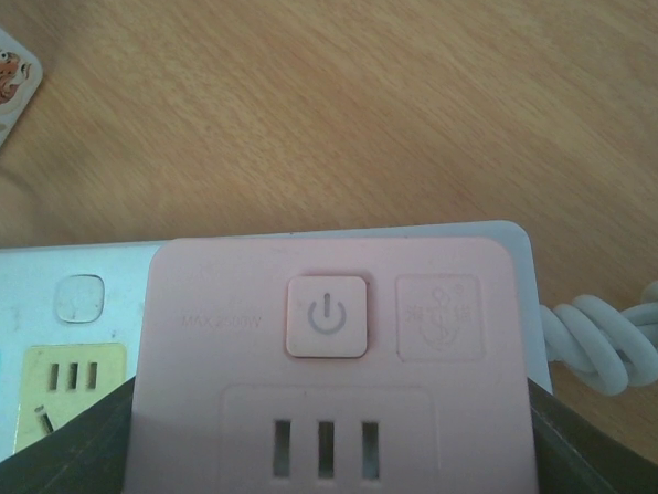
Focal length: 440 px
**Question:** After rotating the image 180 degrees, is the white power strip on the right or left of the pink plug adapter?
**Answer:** right

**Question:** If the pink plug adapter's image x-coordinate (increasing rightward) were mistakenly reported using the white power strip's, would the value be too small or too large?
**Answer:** too small

